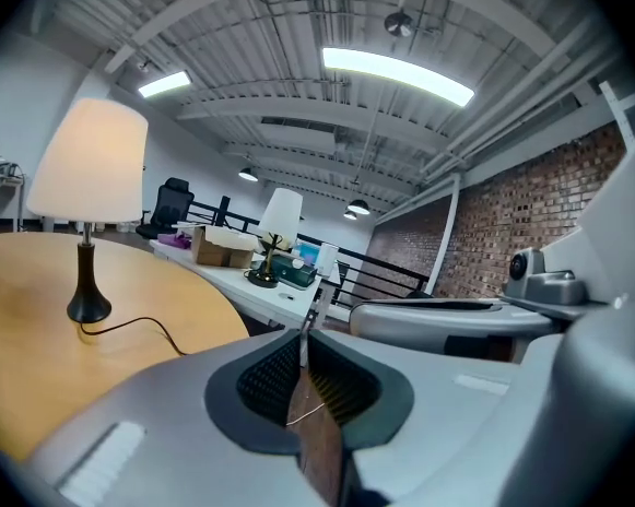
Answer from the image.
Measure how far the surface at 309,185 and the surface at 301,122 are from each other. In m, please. 2.361 meters
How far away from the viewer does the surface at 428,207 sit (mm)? 2836 millimeters
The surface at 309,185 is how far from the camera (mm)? 4705 millimeters
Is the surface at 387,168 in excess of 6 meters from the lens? no
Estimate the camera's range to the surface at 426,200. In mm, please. 2927 millimeters
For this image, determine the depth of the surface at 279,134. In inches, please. 105.3 inches
